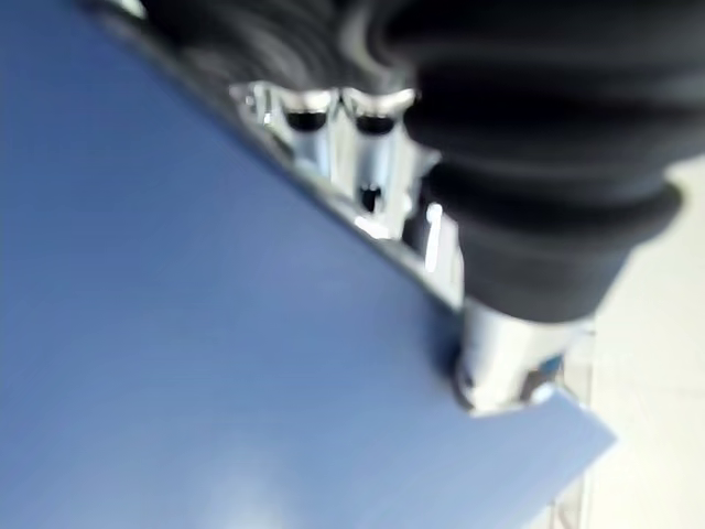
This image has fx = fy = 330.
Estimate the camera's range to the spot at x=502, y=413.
Close to 11.3 centimetres.
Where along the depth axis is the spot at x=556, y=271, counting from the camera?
6.0 centimetres, roughly.
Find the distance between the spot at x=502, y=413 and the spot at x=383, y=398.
approx 4.3 centimetres
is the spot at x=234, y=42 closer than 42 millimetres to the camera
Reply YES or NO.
NO
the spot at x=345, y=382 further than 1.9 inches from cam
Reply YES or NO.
YES
